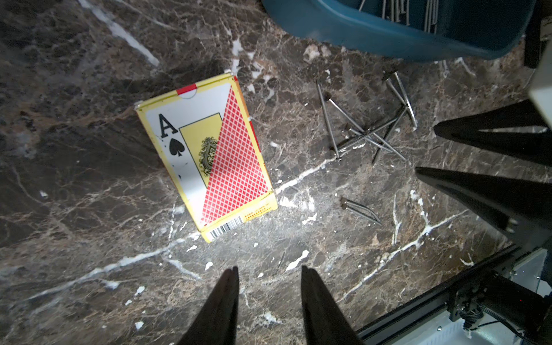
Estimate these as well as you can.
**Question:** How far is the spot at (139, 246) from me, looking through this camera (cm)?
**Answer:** Relative to the camera, the spot at (139, 246) sits at a depth of 15.1 centimeters.

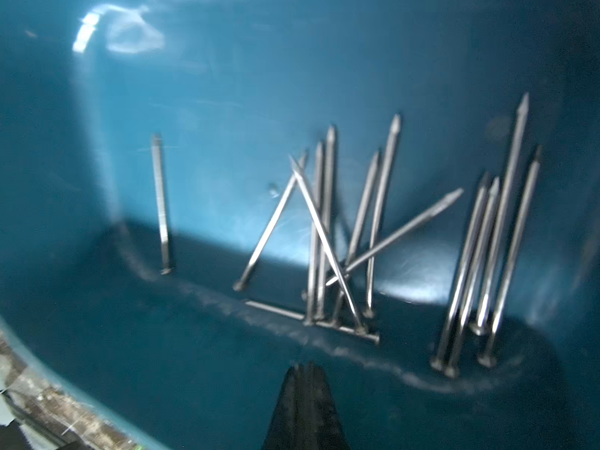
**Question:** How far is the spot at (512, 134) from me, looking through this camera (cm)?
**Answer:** Relative to the camera, the spot at (512, 134) sits at a depth of 7.5 centimeters.

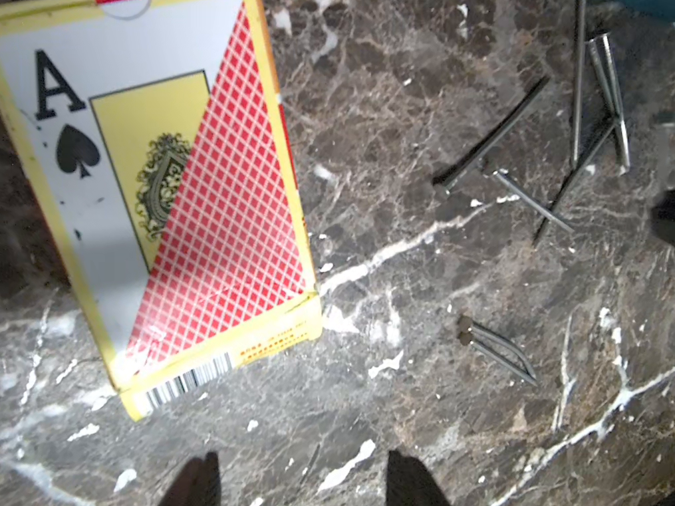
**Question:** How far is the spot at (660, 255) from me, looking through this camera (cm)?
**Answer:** Relative to the camera, the spot at (660, 255) sits at a depth of 29.6 centimeters.

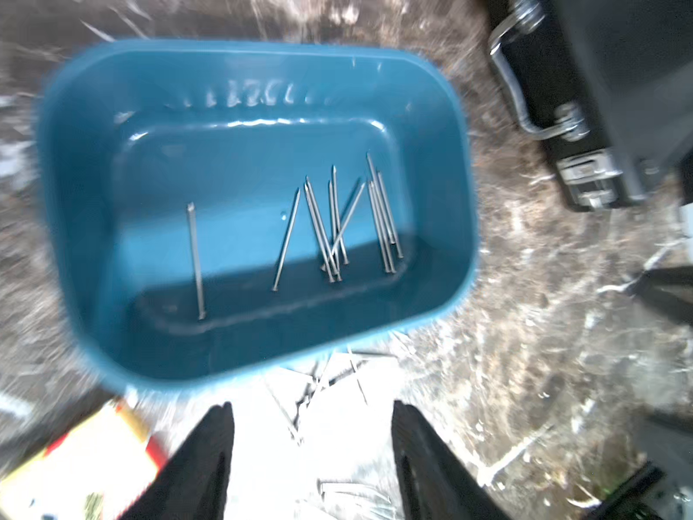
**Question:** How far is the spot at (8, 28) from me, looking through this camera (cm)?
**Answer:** Relative to the camera, the spot at (8, 28) sits at a depth of 14.9 centimeters.

